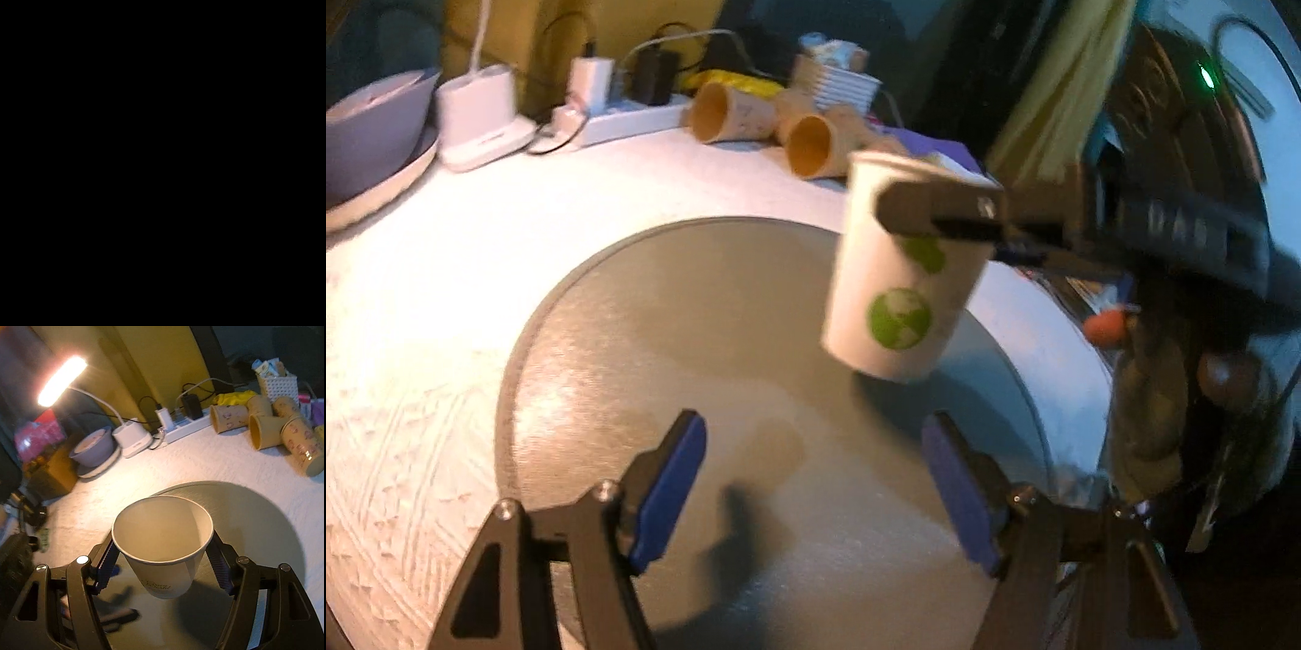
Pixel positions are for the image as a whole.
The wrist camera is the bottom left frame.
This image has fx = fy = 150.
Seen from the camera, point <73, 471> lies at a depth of forty-seven centimetres.
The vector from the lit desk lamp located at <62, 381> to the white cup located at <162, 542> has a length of thirty-seven centimetres.
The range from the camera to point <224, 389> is thirty-seven centimetres.
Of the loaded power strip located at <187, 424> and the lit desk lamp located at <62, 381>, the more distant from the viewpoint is the loaded power strip.
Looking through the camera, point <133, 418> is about forty-three centimetres away.
